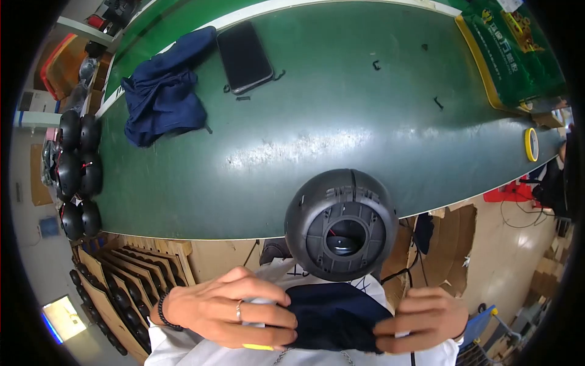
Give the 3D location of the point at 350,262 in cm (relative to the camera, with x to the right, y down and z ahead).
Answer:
(5.6, 8.8, 17.0)

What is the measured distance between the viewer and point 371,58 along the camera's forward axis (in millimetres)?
230

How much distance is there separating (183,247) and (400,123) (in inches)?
57.06

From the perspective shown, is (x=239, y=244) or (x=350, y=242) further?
(x=239, y=244)

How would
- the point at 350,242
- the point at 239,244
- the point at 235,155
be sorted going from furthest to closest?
the point at 239,244
the point at 235,155
the point at 350,242

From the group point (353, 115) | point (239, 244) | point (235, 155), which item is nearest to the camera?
point (353, 115)

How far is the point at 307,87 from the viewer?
0.823 feet

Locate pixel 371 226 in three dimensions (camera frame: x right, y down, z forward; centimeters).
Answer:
(7.4, 4.9, 16.6)

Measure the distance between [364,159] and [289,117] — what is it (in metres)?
0.120

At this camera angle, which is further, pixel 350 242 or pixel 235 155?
pixel 235 155

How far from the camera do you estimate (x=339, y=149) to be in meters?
0.250

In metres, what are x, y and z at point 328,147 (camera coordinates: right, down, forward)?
(0.045, -0.040, 0.251)

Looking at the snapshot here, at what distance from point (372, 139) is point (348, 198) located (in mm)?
122

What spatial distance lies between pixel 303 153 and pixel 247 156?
83mm

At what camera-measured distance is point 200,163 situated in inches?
11.15

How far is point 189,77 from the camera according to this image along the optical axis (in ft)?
0.866

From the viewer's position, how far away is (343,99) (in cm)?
24.4

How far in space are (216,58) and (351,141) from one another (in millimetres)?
268

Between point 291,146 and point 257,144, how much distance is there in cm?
5.0

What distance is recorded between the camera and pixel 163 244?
115.3 cm

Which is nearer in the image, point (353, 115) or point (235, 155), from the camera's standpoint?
point (353, 115)

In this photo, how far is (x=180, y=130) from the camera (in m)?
0.285

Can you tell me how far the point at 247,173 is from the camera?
0.889 feet
